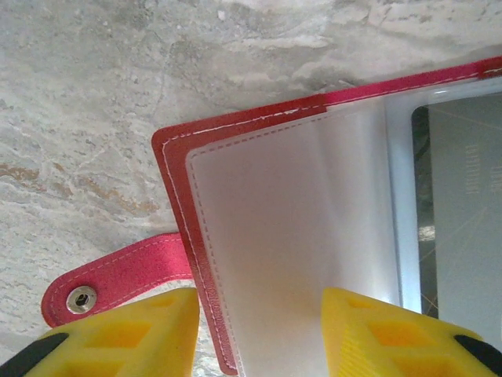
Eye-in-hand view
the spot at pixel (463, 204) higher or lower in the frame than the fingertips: Higher
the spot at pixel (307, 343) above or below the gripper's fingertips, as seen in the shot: Below
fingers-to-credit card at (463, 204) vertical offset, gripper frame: Up: 1.1 in
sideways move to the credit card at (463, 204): Right: 2.4 in
